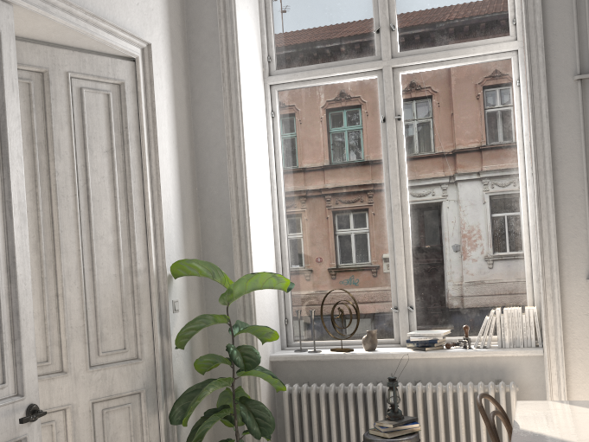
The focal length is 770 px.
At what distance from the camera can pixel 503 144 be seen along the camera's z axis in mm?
5068

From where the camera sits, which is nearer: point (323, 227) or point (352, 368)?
point (352, 368)

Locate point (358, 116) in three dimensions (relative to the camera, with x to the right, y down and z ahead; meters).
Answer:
(0.44, -0.72, 5.37)

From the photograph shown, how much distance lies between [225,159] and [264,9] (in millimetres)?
1216

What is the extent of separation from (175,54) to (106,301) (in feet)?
5.70

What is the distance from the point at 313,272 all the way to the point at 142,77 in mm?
1814

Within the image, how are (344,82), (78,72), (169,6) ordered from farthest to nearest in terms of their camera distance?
(344,82) → (169,6) → (78,72)

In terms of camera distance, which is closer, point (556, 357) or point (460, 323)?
point (556, 357)

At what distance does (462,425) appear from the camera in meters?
4.68

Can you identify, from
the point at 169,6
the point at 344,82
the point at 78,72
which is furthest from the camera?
the point at 344,82

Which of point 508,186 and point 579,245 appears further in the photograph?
point 508,186

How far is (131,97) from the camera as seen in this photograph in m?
4.48

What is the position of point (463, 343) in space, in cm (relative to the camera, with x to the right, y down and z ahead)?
(109, 80, 494)

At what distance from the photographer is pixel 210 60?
5.16 m

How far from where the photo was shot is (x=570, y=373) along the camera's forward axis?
14.5 feet

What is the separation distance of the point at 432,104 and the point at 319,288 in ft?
4.86

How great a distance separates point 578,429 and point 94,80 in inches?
120

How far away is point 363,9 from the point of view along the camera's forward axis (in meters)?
5.38

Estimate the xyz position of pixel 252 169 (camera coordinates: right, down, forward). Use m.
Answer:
(-0.28, -0.34, 5.16)

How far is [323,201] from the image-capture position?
5.43m

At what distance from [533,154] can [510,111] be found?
64 cm

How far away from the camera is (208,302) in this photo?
5126mm

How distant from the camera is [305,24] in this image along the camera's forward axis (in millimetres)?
5504
